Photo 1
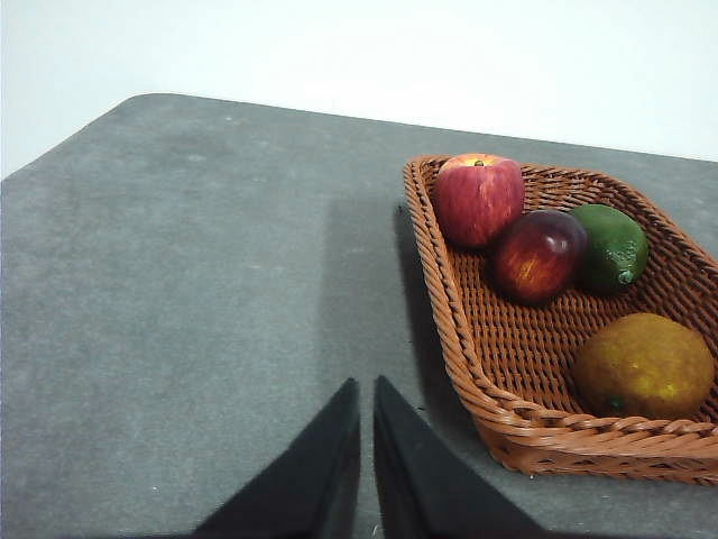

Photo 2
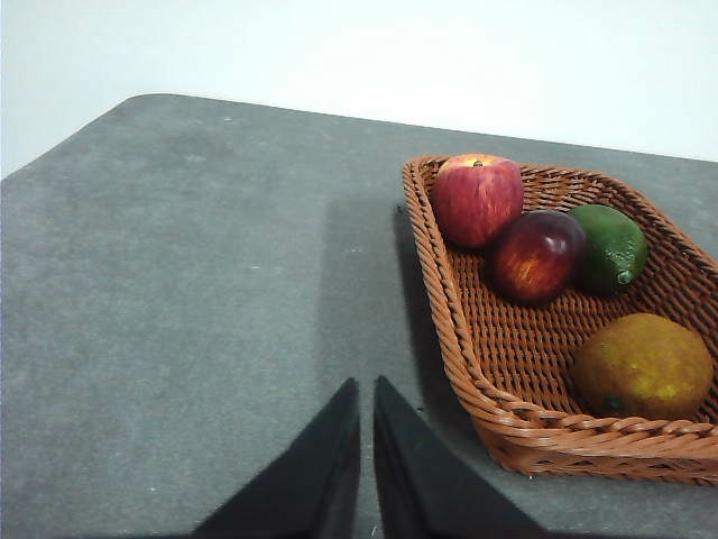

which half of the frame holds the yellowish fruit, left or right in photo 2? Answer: Right
